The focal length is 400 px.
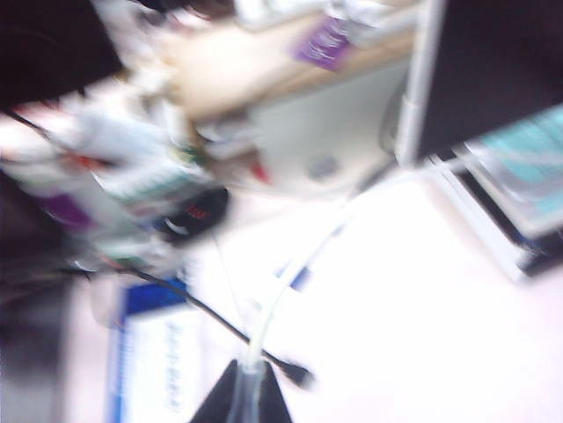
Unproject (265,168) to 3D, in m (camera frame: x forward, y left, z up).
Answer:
(0.574, 0.034, 0.063)

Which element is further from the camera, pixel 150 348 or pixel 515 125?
pixel 150 348

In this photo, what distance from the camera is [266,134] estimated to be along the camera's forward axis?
0.520 m

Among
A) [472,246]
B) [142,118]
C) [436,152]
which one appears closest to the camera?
[436,152]

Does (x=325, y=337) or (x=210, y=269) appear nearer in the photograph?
(x=325, y=337)

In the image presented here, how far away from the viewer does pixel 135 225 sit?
0.565m

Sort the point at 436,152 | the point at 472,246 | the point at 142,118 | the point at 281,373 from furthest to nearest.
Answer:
the point at 142,118, the point at 472,246, the point at 281,373, the point at 436,152

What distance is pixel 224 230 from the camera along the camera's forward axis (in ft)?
1.898

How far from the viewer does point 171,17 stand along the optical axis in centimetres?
75.4

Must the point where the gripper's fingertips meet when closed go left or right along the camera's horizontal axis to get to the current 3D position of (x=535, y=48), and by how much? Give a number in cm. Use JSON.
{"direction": "right", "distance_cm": 20.1}

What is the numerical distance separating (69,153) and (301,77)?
31.2 centimetres

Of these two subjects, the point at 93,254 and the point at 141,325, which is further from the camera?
the point at 93,254

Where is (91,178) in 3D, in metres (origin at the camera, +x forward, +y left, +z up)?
(0.469, 0.230, 0.040)

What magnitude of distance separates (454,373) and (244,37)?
54.0 cm

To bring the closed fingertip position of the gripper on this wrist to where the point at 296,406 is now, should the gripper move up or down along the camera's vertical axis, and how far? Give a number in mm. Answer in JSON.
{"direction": "down", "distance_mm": 172}

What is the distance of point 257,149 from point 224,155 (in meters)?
0.051

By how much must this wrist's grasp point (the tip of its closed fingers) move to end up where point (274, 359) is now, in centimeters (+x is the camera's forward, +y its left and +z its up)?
(35.7, 0.8, -12.8)

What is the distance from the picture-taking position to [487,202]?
499mm

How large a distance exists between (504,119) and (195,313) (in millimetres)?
395

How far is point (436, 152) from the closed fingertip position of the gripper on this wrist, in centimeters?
33.0

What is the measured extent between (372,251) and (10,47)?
1.580 feet

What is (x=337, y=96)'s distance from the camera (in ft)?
1.681

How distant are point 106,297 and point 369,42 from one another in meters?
0.494

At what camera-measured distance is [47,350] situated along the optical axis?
0.491 meters

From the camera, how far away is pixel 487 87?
32.8 cm

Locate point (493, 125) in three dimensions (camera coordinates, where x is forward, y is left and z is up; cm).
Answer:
(37.4, -19.1, 8.1)

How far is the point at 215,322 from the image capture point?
0.499 m
